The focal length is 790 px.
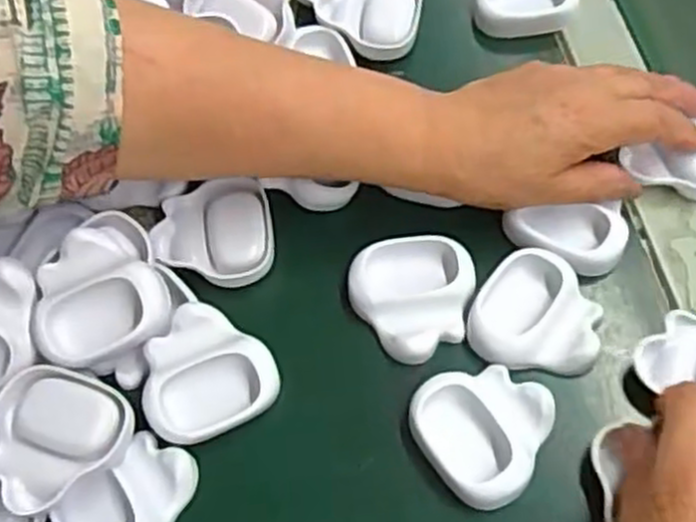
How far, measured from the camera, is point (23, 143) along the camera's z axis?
332mm

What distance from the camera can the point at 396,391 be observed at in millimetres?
378

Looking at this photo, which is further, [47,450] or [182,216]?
[182,216]

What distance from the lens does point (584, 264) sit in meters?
0.391

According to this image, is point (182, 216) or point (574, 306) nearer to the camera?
point (574, 306)

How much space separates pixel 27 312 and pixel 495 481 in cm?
22.8

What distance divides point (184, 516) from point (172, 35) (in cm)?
21.3

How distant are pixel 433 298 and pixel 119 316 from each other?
0.149 metres

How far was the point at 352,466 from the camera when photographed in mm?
361

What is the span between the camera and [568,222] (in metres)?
0.404

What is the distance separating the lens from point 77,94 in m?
0.327

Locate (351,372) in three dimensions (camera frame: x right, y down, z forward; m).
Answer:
(0.002, 0.054, 0.385)

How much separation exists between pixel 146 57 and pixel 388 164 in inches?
4.62

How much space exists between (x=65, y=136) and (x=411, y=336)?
0.179 metres

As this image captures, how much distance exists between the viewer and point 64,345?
0.366m

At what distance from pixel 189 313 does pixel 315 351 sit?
64 mm

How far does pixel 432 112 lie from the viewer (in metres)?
0.369

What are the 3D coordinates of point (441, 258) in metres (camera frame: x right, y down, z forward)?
(0.048, -0.001, 0.401)

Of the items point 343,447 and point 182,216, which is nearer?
point 343,447

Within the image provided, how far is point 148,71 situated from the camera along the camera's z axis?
13.39 inches

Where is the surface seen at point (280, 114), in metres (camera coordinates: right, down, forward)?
(-0.030, -0.065, 0.353)
